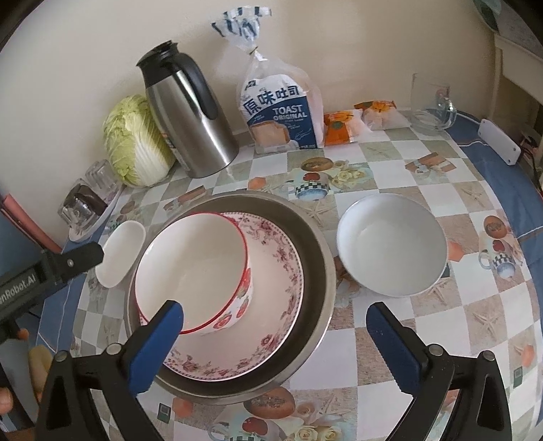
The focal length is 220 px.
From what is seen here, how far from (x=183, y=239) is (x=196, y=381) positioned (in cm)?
14.0

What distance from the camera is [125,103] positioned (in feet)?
1.068

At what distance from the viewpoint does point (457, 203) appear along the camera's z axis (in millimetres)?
236

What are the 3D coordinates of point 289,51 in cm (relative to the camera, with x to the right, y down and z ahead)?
(3.6, -35.5, 36.0)

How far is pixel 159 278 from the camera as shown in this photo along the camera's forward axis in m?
0.199

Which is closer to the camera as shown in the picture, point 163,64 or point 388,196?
point 388,196

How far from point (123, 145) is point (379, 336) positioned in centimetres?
48.0

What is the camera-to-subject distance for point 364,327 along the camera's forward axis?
0.618ft

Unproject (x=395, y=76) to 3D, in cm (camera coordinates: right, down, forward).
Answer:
(28.0, -33.9, 36.6)

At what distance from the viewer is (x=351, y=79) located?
397 millimetres

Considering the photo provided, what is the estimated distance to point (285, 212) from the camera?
23.7cm

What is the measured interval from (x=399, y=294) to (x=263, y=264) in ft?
0.460

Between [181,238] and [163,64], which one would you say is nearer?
[181,238]

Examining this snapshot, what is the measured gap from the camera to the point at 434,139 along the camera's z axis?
0.329 m

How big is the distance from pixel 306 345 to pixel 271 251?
0.358 feet

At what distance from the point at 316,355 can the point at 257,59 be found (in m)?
0.431

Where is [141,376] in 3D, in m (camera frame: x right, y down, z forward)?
(-0.048, 0.056, 0.055)

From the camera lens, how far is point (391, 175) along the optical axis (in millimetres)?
301

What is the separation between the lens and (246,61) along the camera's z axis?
38.1cm

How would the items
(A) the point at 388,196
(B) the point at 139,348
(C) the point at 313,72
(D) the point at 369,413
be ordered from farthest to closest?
(C) the point at 313,72 > (A) the point at 388,196 > (D) the point at 369,413 > (B) the point at 139,348

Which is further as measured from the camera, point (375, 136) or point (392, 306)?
point (375, 136)

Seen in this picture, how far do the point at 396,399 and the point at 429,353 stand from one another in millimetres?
147

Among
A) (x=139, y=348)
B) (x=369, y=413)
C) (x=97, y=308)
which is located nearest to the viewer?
(x=139, y=348)
